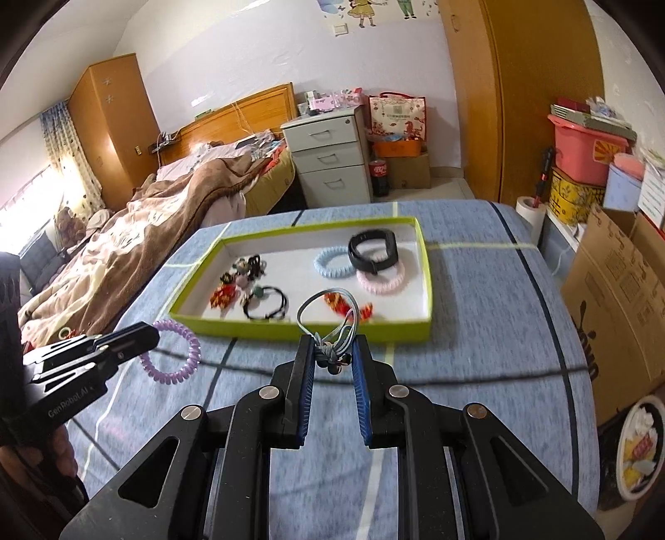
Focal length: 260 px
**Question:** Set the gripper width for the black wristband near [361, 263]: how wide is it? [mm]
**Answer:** 50 mm

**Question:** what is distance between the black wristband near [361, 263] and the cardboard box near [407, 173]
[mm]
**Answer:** 1410 mm

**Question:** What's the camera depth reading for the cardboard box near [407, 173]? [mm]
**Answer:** 1431 mm

